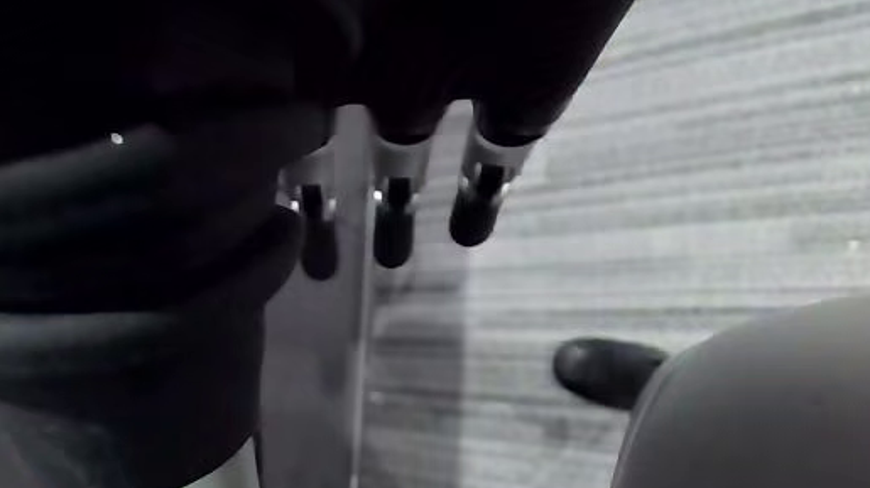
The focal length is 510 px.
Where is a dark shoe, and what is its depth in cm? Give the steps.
Pixel: (609, 372)
Endpoints: (601, 404), (614, 339)
Size in pixels = sqrt((614 - 601)^2 + (404 - 339)^2) = 66 px
Real size ≈ 6.9 cm
Distance from the camera = focal length * real size / size in pixels = 510 * 6.9 / 66 = 53.3 cm
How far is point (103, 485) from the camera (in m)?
0.080
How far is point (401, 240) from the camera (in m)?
0.181
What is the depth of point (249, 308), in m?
0.075
